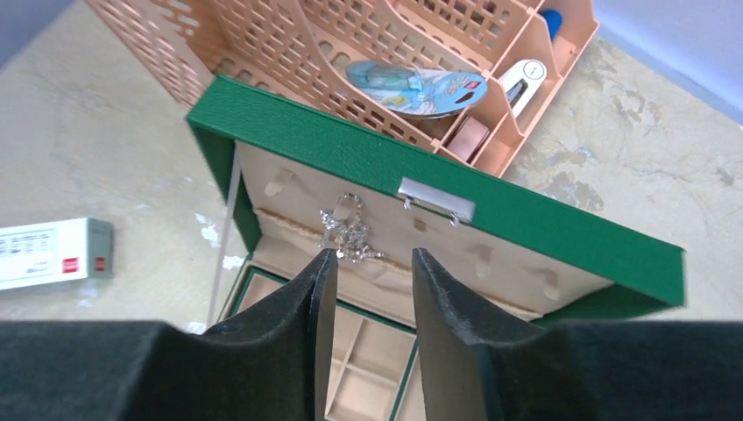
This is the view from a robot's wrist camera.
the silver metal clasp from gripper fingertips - 3.1 centimeters
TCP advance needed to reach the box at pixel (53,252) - 9.9 centimeters
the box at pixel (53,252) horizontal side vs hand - left
